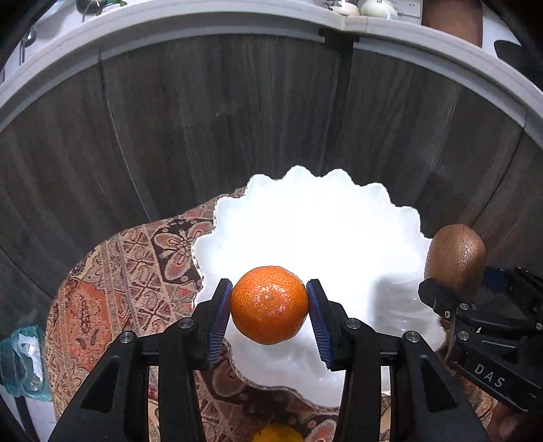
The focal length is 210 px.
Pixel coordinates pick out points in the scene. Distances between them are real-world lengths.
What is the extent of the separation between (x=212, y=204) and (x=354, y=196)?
8.54 inches

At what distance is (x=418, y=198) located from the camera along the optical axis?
1.023 ft

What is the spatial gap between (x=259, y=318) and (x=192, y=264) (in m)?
0.18

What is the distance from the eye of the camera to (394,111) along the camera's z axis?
0.28 metres

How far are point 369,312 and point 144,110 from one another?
41.1 cm

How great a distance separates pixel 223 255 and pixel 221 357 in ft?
0.35

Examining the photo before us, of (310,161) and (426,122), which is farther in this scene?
(310,161)

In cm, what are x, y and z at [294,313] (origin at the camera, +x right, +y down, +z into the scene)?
(1.2, 4.1, 9.6)

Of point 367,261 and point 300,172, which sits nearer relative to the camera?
point 367,261

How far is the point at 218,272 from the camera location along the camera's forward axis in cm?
19.6

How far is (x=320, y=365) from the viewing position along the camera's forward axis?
166 mm

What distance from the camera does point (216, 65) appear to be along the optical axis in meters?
0.24

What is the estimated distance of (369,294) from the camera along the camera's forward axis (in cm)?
22.3

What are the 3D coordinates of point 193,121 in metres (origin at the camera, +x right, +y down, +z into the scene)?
(-0.126, -0.180, 0.296)

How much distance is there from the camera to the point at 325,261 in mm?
252

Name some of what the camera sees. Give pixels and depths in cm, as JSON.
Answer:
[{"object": "white scalloped bowl", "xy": [339, 231], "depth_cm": 27.6}, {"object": "orange", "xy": [269, 304], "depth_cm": 9.6}]

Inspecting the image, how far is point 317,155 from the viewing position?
506mm

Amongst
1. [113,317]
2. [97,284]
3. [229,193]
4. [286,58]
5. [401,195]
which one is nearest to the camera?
[113,317]
